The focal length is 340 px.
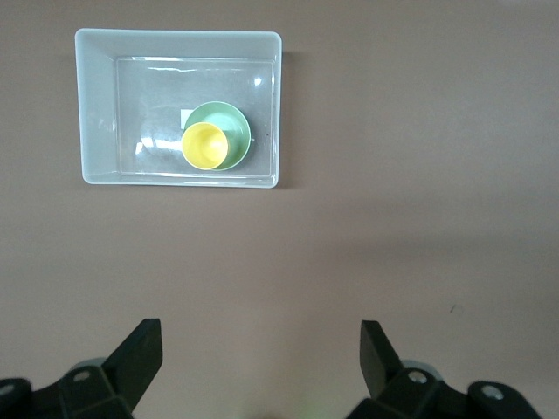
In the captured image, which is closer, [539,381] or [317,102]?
[317,102]

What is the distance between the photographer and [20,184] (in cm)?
65.1

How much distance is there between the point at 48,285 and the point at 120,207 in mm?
226

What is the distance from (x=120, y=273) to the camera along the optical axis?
0.675m

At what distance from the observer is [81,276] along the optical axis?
0.676 meters

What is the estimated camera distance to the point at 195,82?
0.624 meters

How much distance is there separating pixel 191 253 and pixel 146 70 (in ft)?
1.164

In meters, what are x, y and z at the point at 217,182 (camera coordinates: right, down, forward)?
(-0.108, -0.051, 0.568)

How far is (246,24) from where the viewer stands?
2.003 ft

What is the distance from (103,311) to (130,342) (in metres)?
0.656

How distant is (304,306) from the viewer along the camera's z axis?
2.243ft

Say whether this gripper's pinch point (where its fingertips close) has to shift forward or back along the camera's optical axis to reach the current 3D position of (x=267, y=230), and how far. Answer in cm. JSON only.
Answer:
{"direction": "forward", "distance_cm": 49.8}

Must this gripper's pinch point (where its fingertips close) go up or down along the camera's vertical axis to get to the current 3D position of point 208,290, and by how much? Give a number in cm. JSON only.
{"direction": "down", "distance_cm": 9.2}

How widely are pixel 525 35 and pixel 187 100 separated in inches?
24.76

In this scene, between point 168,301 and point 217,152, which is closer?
point 217,152

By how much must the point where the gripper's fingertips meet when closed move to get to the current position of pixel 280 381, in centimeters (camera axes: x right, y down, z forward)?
(0.7, 29.0, 54.3)

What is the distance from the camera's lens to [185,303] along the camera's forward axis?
0.684m

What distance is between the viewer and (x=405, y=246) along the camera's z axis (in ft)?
2.183

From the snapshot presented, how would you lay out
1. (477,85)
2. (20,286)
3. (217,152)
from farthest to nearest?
(20,286) → (477,85) → (217,152)

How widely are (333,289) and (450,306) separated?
0.242m

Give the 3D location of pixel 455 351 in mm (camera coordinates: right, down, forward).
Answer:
(359, 287, 697)

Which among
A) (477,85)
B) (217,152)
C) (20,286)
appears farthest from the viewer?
(20,286)

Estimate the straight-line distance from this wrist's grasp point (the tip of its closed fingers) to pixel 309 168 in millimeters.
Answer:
507

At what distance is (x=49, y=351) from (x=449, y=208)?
0.864 meters

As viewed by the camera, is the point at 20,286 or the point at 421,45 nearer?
the point at 421,45

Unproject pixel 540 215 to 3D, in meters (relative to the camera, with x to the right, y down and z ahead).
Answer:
(0.504, 0.004, 0.656)

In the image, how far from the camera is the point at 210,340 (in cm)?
69.5
